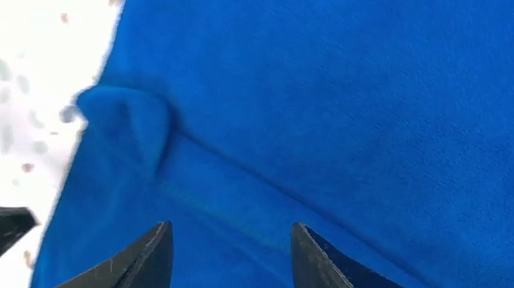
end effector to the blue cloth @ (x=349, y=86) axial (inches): 3
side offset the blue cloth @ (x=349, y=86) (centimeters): 6 right
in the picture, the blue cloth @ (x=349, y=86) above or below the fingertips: above
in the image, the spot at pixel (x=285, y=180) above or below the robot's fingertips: above
